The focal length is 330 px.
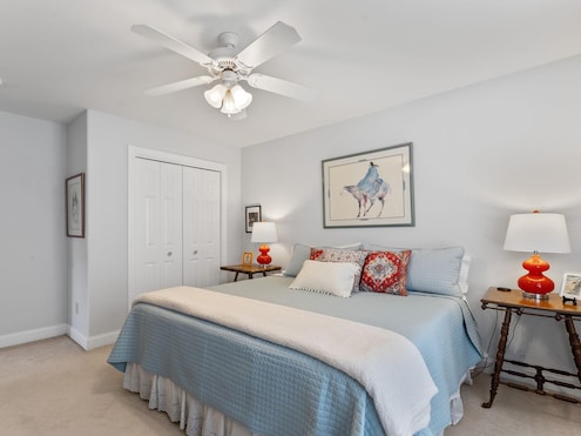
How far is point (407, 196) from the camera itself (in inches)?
124

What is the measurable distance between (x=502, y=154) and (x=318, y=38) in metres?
1.72

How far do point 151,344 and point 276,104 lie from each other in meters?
2.30

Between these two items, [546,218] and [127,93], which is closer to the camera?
[546,218]

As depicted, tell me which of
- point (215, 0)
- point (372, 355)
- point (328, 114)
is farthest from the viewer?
point (328, 114)

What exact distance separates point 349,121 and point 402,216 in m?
1.17

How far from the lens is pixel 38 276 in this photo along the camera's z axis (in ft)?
11.1

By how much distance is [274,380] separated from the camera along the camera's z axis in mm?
1463

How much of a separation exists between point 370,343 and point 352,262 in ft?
4.44

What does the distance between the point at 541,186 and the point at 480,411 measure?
1.65 metres

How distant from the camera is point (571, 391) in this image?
237 cm

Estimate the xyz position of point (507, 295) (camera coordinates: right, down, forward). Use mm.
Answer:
(1514, 547, 2383)

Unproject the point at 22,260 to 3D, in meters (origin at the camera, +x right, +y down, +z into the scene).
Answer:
(-2.81, 0.44, 3.29)

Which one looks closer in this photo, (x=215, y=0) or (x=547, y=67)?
(x=215, y=0)

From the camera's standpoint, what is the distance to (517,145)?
2.64 metres

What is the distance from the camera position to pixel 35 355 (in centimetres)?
291

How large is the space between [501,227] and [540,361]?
102cm

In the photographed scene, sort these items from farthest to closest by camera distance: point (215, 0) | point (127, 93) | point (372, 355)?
point (127, 93), point (215, 0), point (372, 355)

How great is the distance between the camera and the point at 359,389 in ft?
4.10

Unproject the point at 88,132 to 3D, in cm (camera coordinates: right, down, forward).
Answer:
(-199, -84, 315)

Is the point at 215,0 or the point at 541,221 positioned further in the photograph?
the point at 541,221

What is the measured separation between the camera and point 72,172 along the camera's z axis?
3461 millimetres

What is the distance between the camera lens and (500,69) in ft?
8.51
